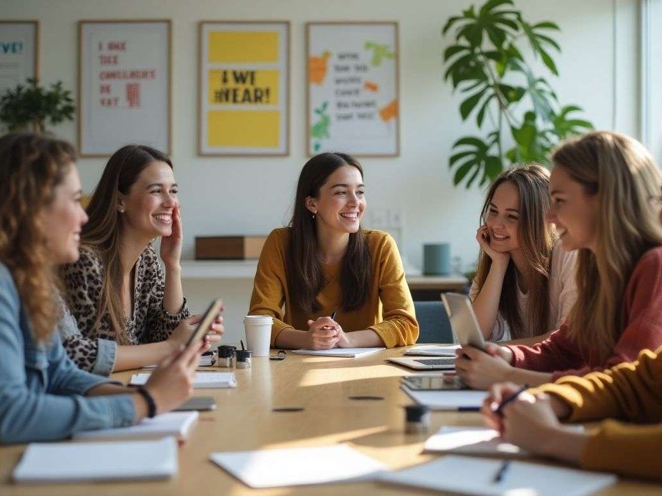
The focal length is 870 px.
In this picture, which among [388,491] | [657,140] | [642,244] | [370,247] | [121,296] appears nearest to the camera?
[388,491]

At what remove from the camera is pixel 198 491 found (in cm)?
110

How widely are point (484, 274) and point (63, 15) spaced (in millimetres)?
3169

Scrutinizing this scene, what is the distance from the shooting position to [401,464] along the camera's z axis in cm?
123

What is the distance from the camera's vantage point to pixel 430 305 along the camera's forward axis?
3266 mm

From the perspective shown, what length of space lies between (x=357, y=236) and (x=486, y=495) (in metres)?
2.03

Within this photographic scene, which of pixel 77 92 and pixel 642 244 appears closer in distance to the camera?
pixel 642 244

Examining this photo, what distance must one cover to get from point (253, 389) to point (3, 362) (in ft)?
2.24

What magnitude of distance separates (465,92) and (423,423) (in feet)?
11.6

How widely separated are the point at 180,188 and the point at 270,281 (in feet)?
6.93

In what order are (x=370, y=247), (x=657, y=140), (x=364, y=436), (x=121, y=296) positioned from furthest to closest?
(x=657, y=140), (x=370, y=247), (x=121, y=296), (x=364, y=436)

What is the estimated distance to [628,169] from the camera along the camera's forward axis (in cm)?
180

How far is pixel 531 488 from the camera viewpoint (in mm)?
1096

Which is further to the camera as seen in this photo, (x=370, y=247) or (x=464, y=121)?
(x=464, y=121)

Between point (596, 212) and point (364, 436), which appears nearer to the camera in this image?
point (364, 436)

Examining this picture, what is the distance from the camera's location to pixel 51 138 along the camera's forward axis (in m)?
1.56

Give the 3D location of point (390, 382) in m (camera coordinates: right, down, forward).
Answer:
(0.13, 0.31, 1.98)

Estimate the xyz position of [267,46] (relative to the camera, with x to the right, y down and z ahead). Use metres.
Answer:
(-0.36, -1.14, 4.89)

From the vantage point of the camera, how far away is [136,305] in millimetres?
2628

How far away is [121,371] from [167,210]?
2.04 ft

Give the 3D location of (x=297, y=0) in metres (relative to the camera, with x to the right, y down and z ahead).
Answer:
(-0.19, -1.39, 4.90)

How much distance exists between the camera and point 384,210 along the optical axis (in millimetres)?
4923

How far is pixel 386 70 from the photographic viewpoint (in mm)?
4895
